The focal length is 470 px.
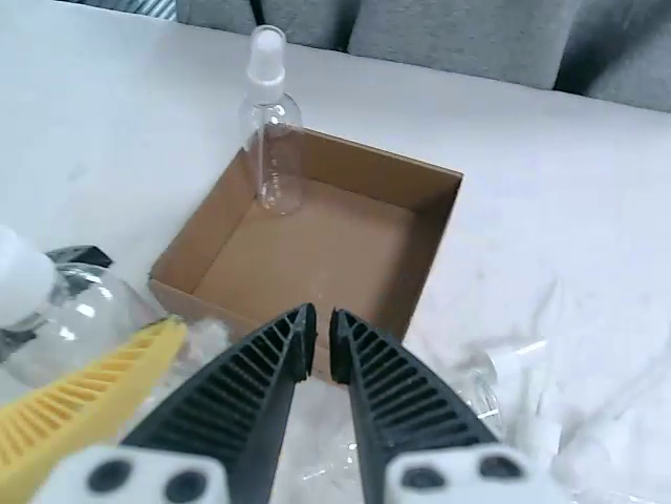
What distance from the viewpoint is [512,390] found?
294 mm

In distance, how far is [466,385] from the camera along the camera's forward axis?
0.295 metres

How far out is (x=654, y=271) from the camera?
337 mm

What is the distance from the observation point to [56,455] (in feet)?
0.421

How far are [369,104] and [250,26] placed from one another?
0.156 meters

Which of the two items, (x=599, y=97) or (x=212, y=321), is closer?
(x=212, y=321)

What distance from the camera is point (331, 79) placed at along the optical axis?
17.61 inches

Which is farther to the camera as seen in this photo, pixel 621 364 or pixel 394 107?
pixel 394 107

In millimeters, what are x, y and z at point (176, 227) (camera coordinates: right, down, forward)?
(-127, -19, 360)

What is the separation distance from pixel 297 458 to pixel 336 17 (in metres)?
0.377

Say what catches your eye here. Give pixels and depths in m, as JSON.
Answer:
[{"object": "cardboard box", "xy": [316, 247], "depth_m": 0.351}]

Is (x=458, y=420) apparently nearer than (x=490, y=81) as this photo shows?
Yes

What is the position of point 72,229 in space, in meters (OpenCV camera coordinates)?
(-0.204, -0.017, 0.358)

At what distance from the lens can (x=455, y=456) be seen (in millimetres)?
78

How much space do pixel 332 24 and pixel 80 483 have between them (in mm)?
456

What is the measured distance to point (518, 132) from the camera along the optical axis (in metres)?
0.410

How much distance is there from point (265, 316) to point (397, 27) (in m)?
0.283

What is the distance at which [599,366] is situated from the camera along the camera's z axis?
302 mm
